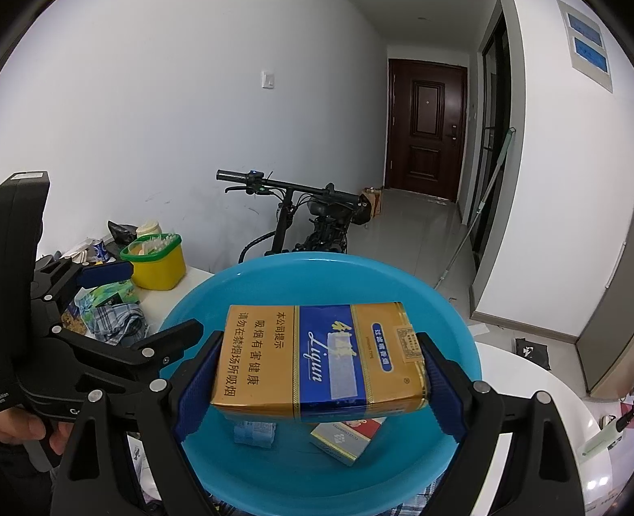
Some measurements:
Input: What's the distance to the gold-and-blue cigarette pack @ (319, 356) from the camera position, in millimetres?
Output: Approximately 94 millimetres.
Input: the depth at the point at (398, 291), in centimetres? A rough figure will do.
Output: Approximately 32 centimetres.
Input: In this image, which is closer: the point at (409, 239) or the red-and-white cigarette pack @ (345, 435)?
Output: Pretty sure it's the red-and-white cigarette pack @ (345, 435).
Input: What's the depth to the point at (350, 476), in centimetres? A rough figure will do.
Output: About 16 centimetres from the camera.
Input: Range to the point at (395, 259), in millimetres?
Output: Around 2040 millimetres.
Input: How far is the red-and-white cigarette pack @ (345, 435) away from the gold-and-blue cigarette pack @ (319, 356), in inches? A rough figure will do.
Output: About 7 inches, straight-line.
